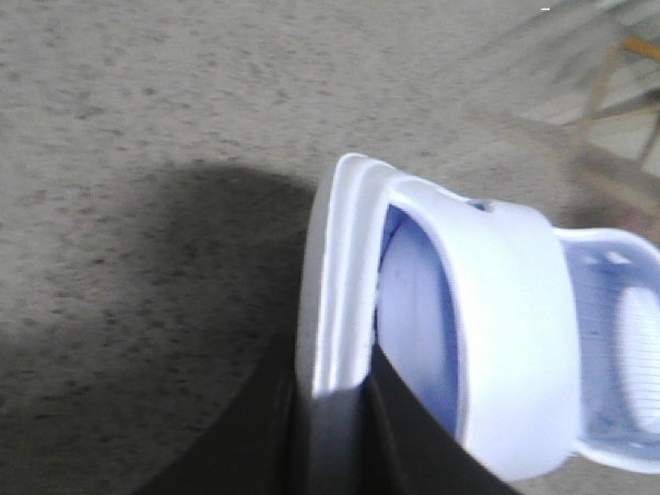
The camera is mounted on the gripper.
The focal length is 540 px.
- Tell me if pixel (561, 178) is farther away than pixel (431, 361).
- yes
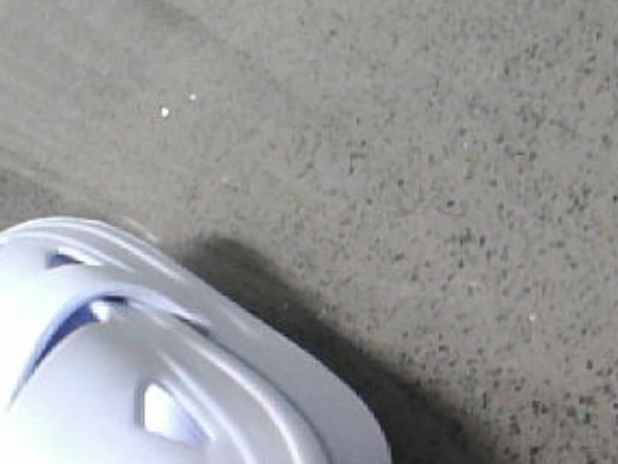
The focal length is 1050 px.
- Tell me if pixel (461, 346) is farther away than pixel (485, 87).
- no
